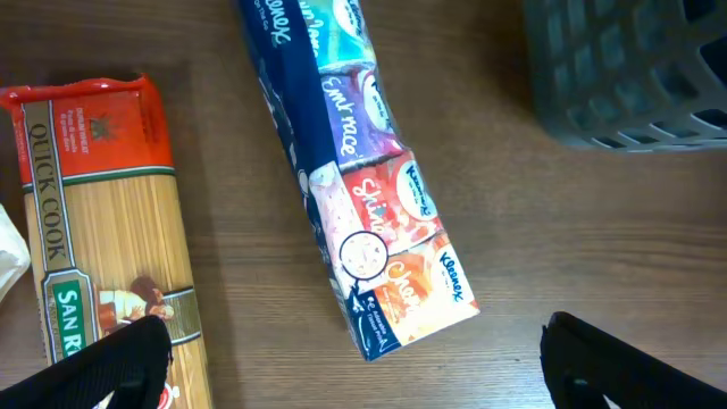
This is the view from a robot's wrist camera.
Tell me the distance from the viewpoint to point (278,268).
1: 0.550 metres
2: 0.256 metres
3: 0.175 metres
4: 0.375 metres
2

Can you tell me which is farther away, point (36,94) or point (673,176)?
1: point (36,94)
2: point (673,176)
2

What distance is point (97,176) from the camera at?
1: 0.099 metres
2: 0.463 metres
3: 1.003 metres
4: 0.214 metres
4

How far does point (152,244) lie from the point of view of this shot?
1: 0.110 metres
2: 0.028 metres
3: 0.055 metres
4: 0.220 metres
4

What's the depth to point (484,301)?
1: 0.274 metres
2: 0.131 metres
1

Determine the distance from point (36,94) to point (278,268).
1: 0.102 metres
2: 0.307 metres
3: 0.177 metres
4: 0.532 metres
3

